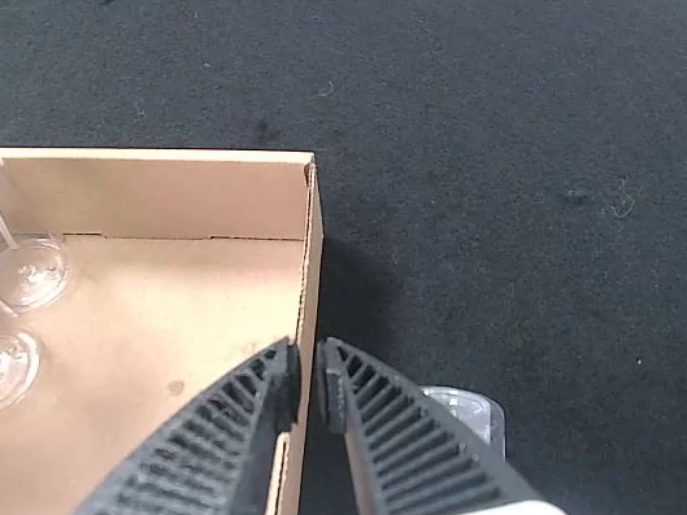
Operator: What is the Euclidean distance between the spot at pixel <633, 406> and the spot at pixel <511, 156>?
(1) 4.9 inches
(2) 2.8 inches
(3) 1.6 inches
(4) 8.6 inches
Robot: (1) 4.9 inches
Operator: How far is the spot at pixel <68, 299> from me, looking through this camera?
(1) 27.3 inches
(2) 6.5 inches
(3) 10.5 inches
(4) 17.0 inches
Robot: (3) 10.5 inches
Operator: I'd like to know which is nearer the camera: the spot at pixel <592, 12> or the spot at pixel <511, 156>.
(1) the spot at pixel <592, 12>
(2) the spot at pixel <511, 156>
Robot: (2) the spot at pixel <511, 156>
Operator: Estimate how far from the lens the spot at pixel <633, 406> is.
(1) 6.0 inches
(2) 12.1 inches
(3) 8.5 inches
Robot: (3) 8.5 inches
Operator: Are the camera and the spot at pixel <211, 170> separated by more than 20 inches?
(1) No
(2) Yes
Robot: (1) No
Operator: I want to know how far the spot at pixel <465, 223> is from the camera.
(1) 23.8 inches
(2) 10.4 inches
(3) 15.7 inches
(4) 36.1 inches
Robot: (2) 10.4 inches
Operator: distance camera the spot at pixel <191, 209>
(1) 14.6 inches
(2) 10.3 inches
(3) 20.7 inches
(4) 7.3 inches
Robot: (2) 10.3 inches
